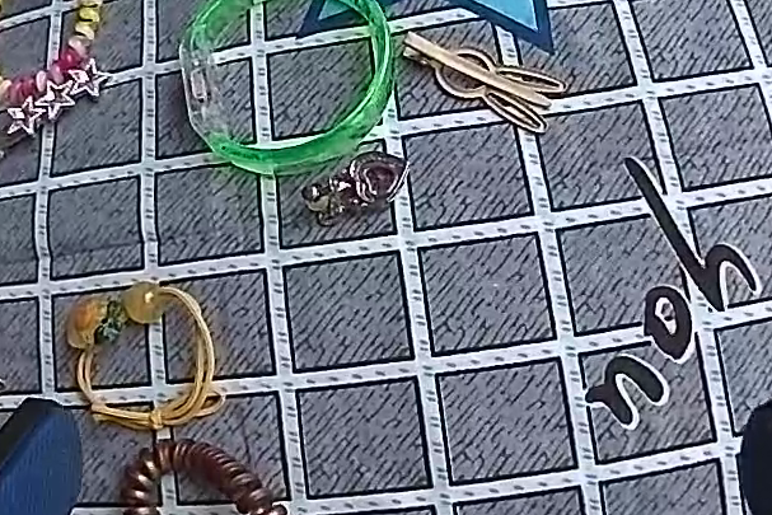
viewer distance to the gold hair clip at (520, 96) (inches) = 10.1
